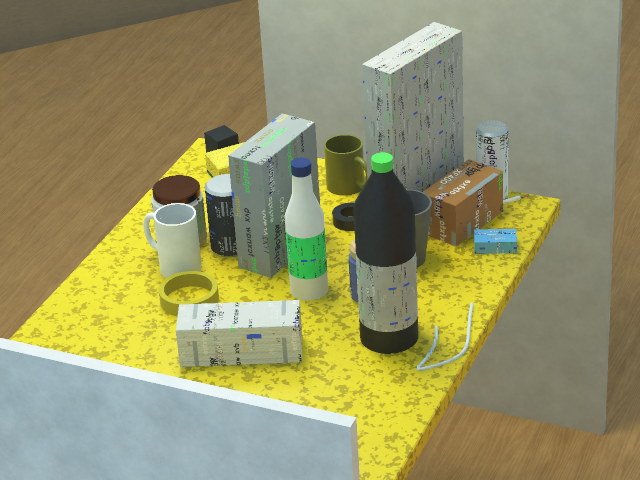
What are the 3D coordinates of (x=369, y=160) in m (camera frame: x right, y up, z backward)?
(0.080, 0.128, -2.933)

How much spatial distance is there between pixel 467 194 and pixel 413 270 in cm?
31.1

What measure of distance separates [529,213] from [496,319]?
0.913 ft

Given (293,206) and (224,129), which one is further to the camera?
(224,129)

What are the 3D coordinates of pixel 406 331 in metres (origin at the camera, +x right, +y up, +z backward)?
(0.128, -0.135, -2.690)

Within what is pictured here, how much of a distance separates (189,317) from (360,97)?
2.984ft

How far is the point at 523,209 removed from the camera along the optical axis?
3.020 m

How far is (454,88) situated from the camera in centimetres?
296.0

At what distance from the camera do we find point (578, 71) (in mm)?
3250

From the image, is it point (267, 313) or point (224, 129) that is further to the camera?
point (224, 129)

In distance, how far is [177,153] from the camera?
471.6 cm

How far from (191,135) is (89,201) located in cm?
39.1

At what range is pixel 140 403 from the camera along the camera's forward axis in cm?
234.7

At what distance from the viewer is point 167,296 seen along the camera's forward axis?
9.244ft

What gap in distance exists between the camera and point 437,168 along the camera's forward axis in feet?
9.839

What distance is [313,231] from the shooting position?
276.5 cm

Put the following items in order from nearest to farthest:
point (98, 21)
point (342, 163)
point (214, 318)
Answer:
point (214, 318) < point (342, 163) < point (98, 21)

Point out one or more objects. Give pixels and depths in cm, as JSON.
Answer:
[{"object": "cube", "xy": [220, 138], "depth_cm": 318.9}, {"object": "bottle", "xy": [305, 236], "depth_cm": 276.6}]
